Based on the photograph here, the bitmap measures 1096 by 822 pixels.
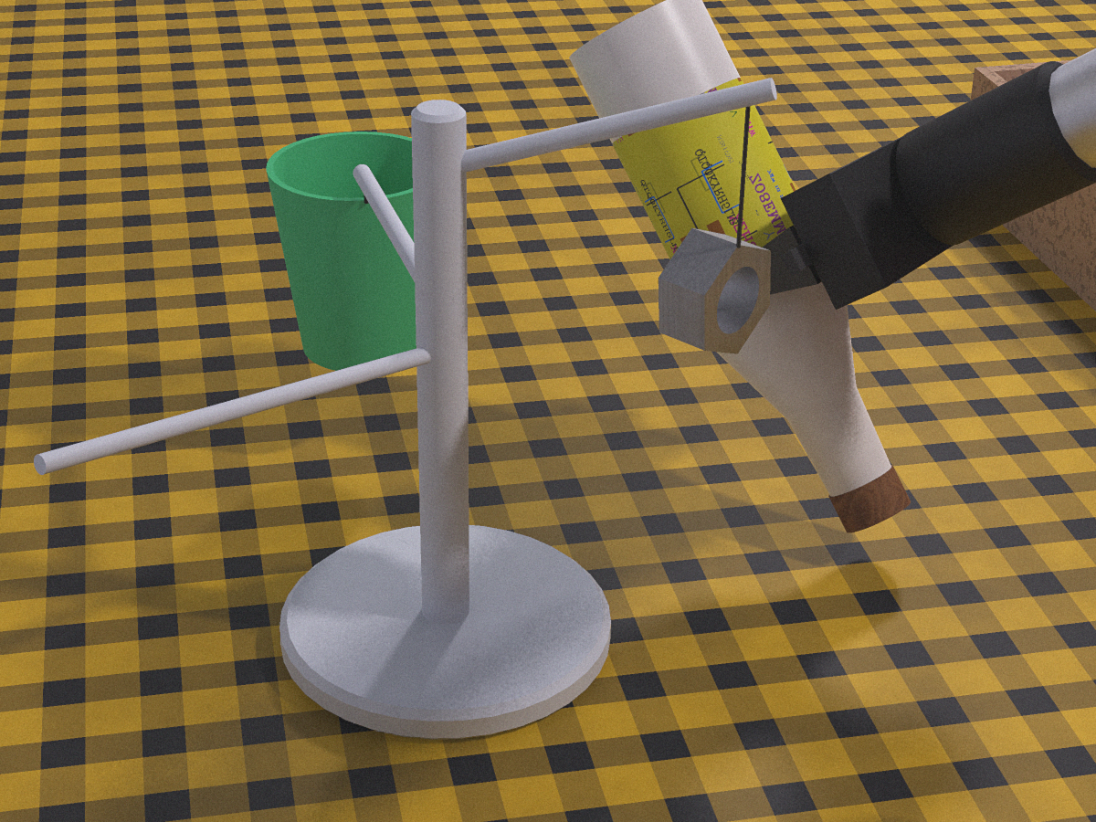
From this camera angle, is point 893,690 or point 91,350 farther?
point 91,350

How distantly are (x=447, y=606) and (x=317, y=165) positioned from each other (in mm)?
225

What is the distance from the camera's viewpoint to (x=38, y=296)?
1.040m

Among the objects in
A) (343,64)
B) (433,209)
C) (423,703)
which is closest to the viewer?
(433,209)

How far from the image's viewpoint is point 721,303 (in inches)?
27.56

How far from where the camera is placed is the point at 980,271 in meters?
1.083

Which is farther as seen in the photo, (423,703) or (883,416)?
(883,416)

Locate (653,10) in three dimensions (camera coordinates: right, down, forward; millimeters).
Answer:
(43, -161, 786)

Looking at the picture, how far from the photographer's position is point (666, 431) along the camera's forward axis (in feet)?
3.038

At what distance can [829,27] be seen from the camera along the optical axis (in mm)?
1441

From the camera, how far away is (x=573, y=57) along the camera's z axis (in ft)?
2.655

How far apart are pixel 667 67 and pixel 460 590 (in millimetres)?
226

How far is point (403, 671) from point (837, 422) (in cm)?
21.0

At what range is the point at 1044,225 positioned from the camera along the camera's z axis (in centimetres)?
108.8

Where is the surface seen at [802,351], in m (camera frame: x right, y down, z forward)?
(0.104, -0.024, 0.798)

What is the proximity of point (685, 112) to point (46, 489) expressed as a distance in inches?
14.86

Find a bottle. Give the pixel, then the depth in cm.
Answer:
(706,197), 79.0 cm

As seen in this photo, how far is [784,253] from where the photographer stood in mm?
750
